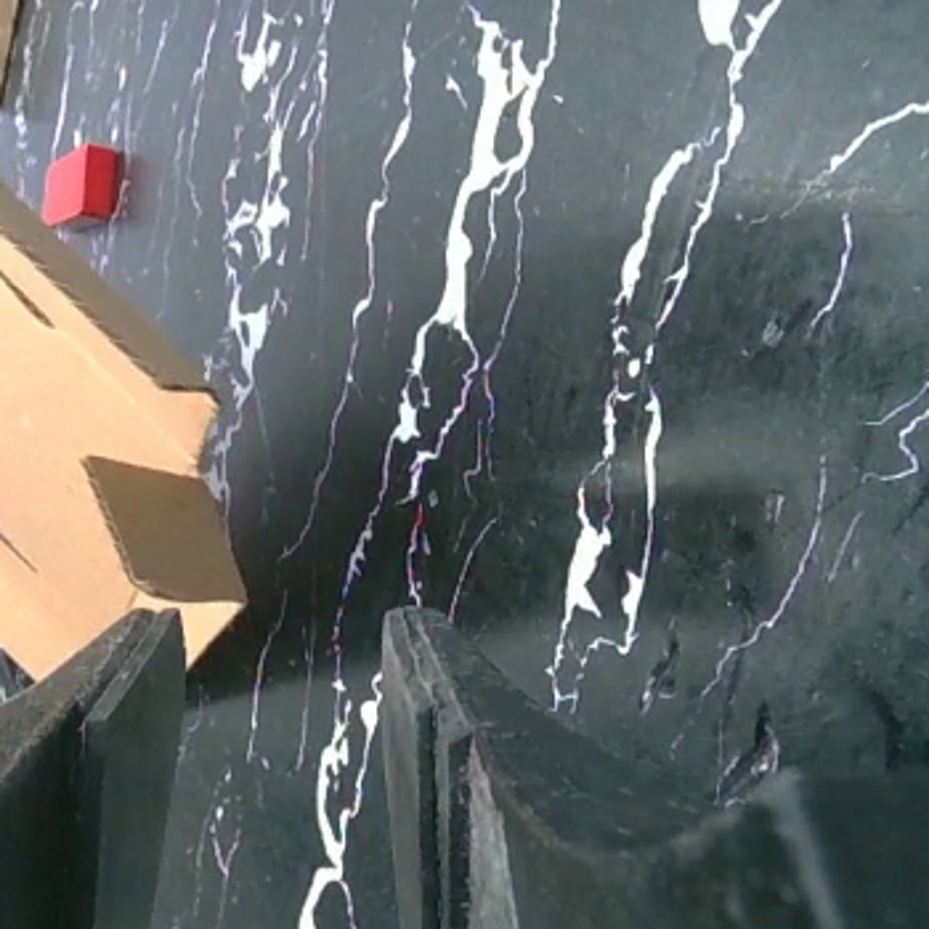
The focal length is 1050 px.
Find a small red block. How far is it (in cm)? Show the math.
Location: (80, 192)
Edge pixels: (82, 147), (82, 221)
Apparent size = 221 - 147 = 74 px
Physical size: about 3.1 cm
Depth = focal length * physical size / apparent size = 1050 * 3.1 / 74 = 44.0 cm
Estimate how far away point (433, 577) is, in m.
0.226
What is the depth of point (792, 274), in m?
0.152
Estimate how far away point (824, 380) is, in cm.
14.7
